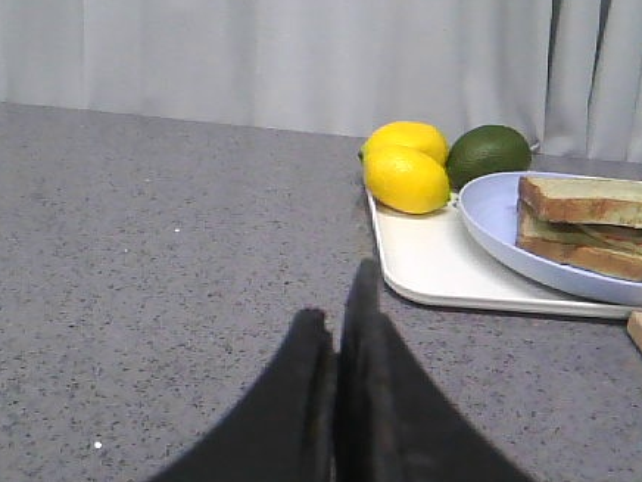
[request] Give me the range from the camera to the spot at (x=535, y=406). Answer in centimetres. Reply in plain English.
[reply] The camera sees the spot at (x=535, y=406) at a depth of 42.0 centimetres.
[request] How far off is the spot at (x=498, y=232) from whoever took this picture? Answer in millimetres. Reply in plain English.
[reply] The spot at (x=498, y=232) appears at a camera distance of 622 millimetres.
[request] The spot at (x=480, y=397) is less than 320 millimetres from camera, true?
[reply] no
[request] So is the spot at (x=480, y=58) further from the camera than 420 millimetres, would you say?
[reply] yes
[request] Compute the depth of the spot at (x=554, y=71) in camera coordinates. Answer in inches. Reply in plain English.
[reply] The distance between the lens and the spot at (x=554, y=71) is 31.2 inches.
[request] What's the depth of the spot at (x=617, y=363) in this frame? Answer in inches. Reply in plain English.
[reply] The distance between the lens and the spot at (x=617, y=363) is 18.4 inches.
